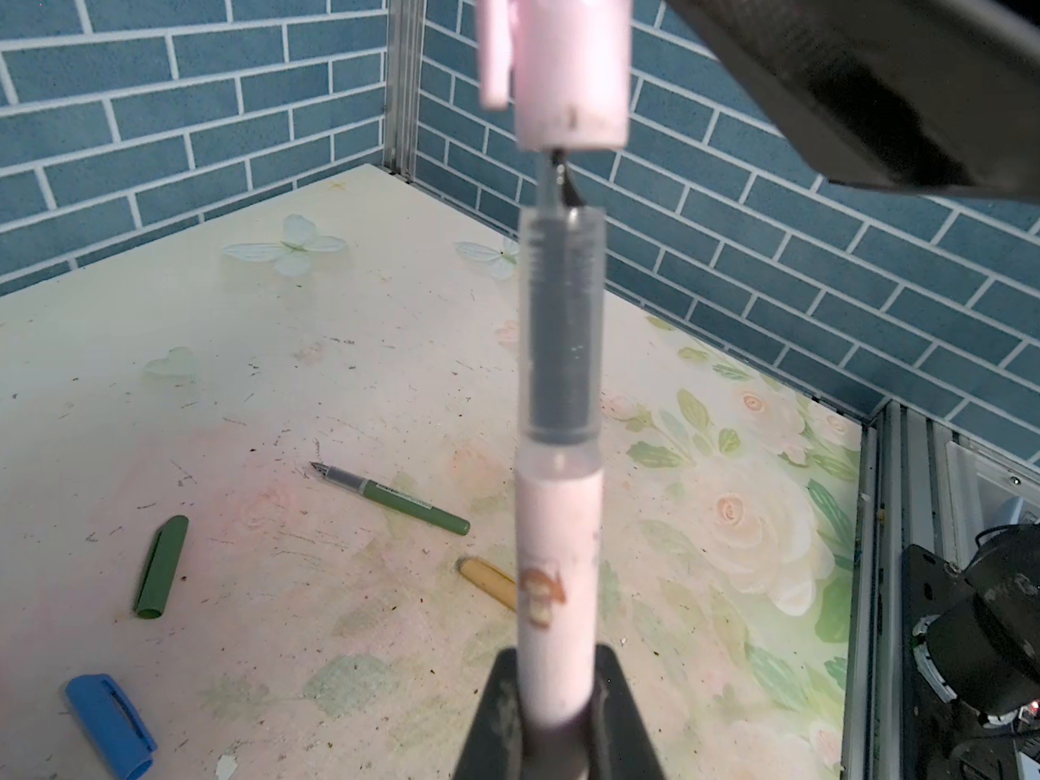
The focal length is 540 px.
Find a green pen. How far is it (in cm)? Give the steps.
Position in the image: (344, 479)
Edge pixels: (311, 464), (468, 530)
Size in pixels = sqrt((468 - 311)^2 + (530 - 464)^2) = 170 px
Actual size: about 12.4 cm
Distance = focal length * actual size / size in pixels = 540 * 12.4 / 170 = 39.4 cm
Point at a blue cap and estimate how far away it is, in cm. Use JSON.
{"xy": [104, 709], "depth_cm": 27.2}
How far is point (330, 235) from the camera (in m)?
0.61
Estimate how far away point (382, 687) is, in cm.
31.3
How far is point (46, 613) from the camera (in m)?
0.30
